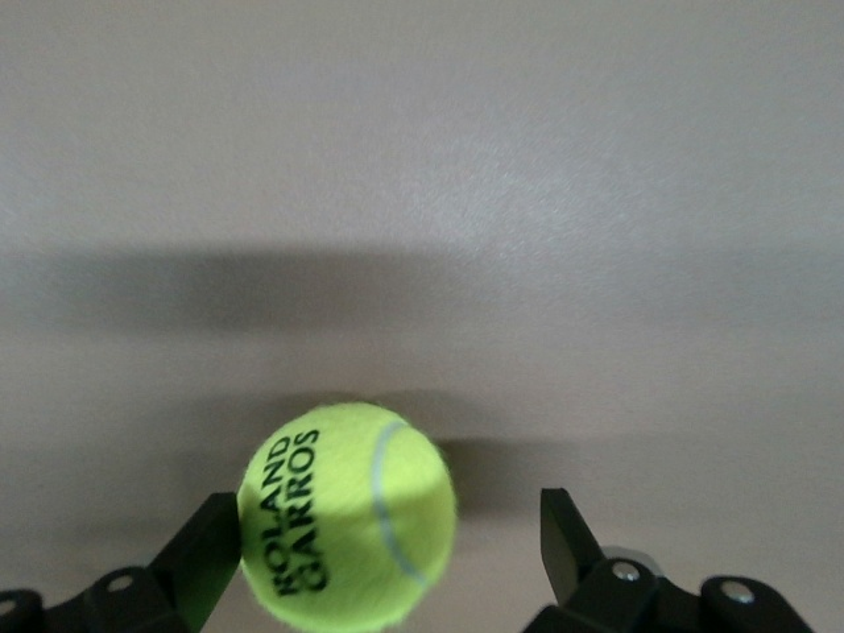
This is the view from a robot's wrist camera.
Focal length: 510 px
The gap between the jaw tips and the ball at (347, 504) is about 33 mm.
